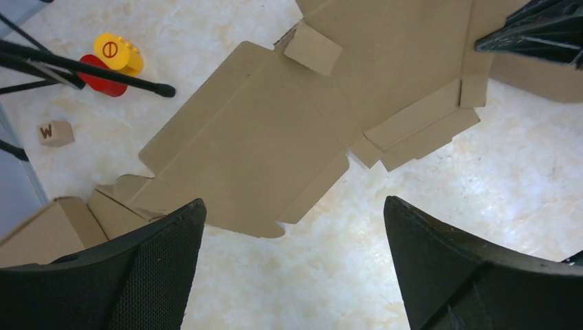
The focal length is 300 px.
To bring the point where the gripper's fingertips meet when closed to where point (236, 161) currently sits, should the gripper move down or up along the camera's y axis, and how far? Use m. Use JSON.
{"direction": "up", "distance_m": 0.022}

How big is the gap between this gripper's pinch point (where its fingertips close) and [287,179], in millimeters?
189

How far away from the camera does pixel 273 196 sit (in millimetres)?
342

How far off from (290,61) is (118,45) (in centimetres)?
32.6

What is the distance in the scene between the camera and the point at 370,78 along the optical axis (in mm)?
288

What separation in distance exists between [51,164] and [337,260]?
0.457 meters

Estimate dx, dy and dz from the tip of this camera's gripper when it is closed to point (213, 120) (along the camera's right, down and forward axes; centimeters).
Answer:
(-6.0, -5.2, 6.8)

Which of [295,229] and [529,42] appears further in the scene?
[295,229]

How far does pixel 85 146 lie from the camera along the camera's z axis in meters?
0.451

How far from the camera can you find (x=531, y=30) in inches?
9.95

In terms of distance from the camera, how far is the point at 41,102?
18.31 inches

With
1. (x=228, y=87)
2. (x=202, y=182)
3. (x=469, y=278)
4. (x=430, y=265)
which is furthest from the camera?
(x=202, y=182)

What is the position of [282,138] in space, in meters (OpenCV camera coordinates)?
(-0.013, -0.025, 0.281)

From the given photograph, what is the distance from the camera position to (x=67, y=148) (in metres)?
0.455

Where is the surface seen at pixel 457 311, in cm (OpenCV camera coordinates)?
(4.4, 4.0, 8.0)

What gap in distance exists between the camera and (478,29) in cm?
27.8

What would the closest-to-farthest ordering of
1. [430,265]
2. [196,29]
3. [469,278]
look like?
1. [469,278]
2. [430,265]
3. [196,29]

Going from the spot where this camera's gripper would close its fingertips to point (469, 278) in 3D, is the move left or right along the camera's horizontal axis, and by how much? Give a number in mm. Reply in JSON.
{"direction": "right", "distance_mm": 44}

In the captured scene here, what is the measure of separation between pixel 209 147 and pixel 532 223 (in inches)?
15.21

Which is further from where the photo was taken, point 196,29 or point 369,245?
point 196,29

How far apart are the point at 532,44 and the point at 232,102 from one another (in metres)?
0.275

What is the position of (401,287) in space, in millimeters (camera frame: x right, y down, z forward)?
(44, 51, 124)

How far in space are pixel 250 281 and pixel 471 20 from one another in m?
0.390

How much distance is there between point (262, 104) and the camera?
23.6 centimetres

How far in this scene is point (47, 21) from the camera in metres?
0.472

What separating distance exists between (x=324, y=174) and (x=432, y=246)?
0.953ft

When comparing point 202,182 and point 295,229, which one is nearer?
point 202,182
